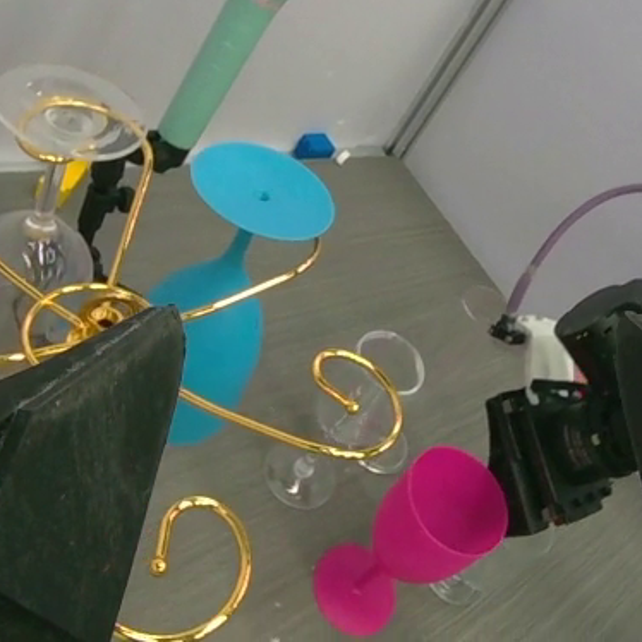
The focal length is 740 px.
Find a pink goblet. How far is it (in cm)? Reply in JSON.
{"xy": [443, 505], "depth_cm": 56.6}
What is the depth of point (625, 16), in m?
0.90
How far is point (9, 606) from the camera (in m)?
0.09
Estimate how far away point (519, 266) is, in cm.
102.3
